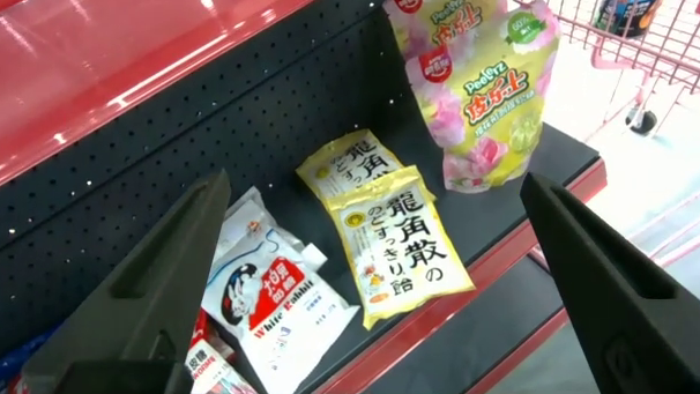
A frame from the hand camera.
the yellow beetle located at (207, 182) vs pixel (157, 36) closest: not in the image
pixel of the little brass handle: not in frame
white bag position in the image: (269, 304)
